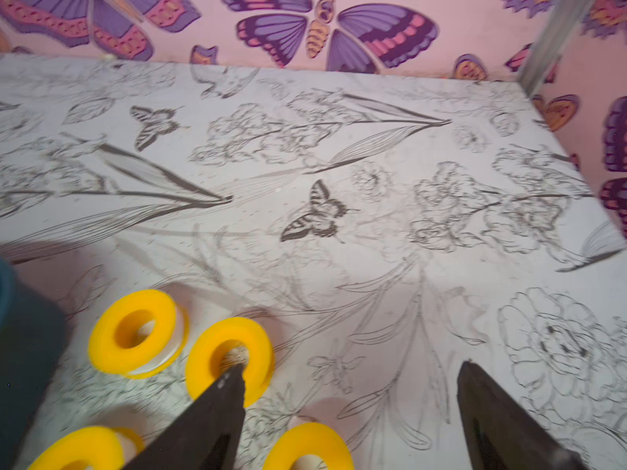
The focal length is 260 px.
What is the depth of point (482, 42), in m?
0.48
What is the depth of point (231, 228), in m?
0.28
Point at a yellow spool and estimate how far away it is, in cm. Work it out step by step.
Pixel: (127, 355)
Opposite edges: (108, 308), (167, 366)
Span in pixels = √((167 − 108)² + (366 − 308)²) = 83 px
Actual span ≈ 6.2 cm
Distance from the camera = focal length × actual span ÷ span in pixels = 260 × 6.2 ÷ 83 = 19.4 cm
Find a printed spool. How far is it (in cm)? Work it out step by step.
Pixel: (312, 438)
Opposite edges: (273, 446), (346, 446)
Span in pixels = 346 − 273 = 73 px
Actual span ≈ 4.6 cm
Distance from the camera = focal length × actual span ÷ span in pixels = 260 × 4.6 ÷ 73 = 16.4 cm
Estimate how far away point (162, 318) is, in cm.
20.3
